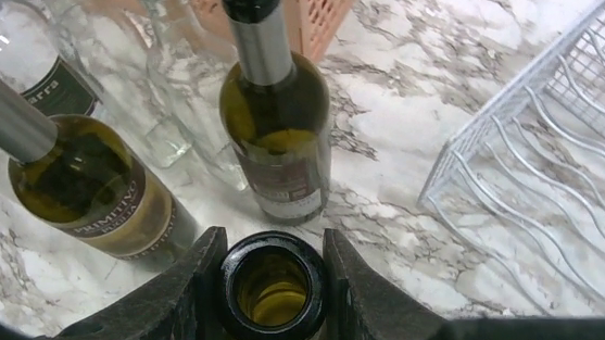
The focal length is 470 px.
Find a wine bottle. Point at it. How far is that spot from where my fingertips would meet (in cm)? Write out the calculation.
Where the fingertips would meet: pixel (279, 239), depth ≈ 14.9 cm
Wine bottle: pixel (272, 290), depth ≈ 12.8 cm
Forward = object depth − fingertip depth = 12.8 − 14.9 = -2.1 cm
Right of the fingertips ≈ -0.1 cm
Down from the fingertips ≈ 1.1 cm
Distance = √(forward² + right² + down²) = √((-2.1)² + (-0.1)² + 1.1²) = 2.4 cm
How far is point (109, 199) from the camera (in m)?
0.301
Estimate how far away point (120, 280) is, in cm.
46.0
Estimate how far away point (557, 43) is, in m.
0.355
